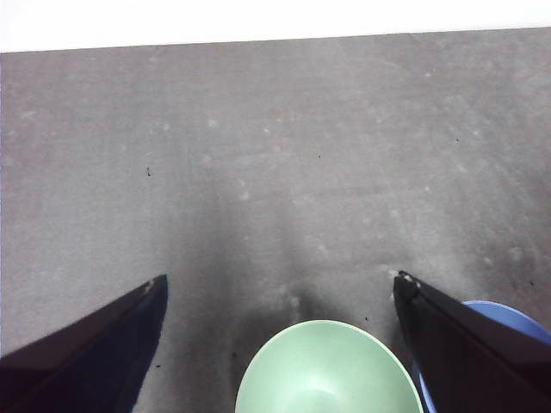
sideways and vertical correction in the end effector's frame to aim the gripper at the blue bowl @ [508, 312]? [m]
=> 0.224 m right, 0.163 m down.
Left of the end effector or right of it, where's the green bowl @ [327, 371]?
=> Right.
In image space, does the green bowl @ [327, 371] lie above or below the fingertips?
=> Below.
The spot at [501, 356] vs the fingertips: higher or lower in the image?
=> Lower.
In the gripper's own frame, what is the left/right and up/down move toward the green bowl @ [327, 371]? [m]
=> 0.043 m right, 0.206 m down.
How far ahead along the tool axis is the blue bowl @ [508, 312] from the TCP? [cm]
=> 21.4 cm.
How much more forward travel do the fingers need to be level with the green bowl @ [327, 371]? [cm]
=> 18.1 cm.
